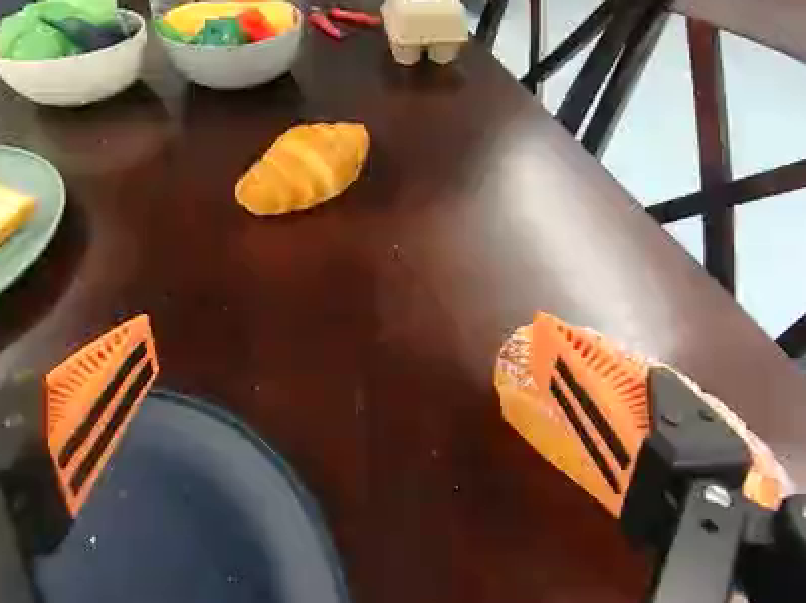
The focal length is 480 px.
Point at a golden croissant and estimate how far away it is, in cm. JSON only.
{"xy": [312, 161], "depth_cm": 37.5}
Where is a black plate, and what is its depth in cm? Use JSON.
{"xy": [195, 579], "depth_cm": 19.3}
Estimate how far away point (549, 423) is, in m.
0.20
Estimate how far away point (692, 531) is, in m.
0.10
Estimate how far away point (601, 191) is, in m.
0.40
